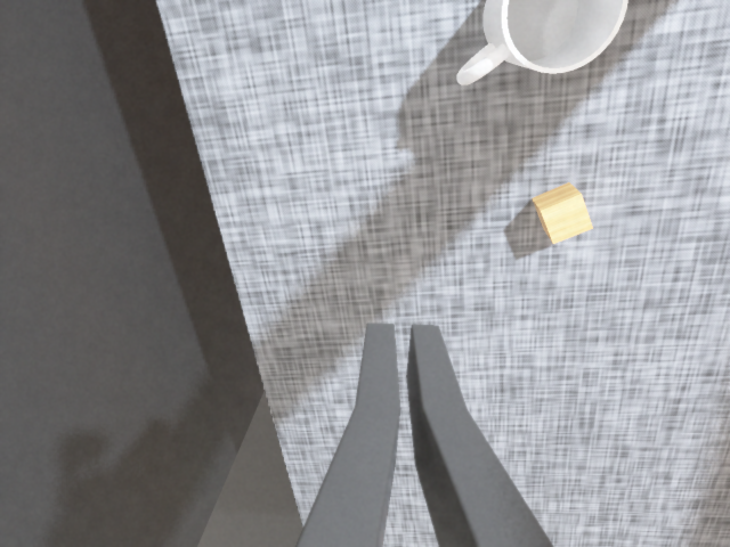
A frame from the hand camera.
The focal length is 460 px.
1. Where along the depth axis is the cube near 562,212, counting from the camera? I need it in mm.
Estimated at 406 millimeters.
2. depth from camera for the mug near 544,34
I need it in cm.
Depth: 37.3 centimeters.
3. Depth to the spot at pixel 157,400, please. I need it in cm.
It's roughly 72.1 centimeters from the lens.
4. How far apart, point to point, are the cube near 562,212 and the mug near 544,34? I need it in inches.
approx 5.8 inches
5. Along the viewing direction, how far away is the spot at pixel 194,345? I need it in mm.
Roughly 840 millimeters from the viewpoint.
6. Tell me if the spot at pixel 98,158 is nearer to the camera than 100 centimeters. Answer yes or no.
Yes
